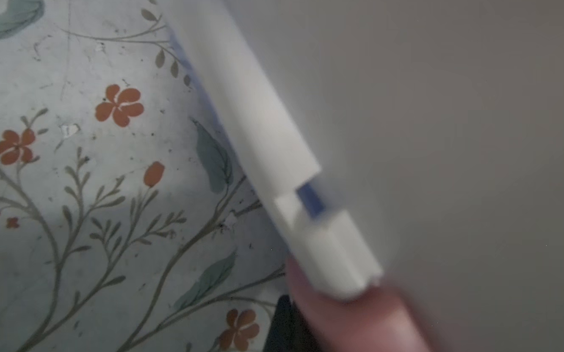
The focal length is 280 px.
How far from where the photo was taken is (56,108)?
4.33 inches

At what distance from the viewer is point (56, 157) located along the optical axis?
0.358 ft

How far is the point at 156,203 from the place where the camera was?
116 mm

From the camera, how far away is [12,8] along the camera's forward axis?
109 millimetres

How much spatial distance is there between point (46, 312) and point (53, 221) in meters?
0.028

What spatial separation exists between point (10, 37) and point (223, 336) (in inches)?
5.28

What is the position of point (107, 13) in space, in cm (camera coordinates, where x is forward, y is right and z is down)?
(11.7, -7.3, -6.4)

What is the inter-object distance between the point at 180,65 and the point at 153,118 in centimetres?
2.5

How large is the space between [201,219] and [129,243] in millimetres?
27

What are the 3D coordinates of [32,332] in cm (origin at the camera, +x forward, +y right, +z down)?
(10.4, -8.3, 4.8)

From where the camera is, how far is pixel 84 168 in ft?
0.364

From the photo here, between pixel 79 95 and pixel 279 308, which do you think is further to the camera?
pixel 79 95

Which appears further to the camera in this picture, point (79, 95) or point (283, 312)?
point (79, 95)

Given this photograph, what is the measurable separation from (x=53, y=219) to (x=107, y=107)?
0.139ft

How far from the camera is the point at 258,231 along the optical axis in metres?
0.125

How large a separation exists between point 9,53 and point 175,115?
6.2cm

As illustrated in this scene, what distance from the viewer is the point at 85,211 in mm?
110

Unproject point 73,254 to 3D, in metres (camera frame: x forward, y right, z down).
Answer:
(0.109, -0.074, 0.026)

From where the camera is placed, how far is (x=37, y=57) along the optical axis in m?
0.110

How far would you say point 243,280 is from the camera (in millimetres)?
122

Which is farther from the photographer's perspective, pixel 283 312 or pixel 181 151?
pixel 181 151
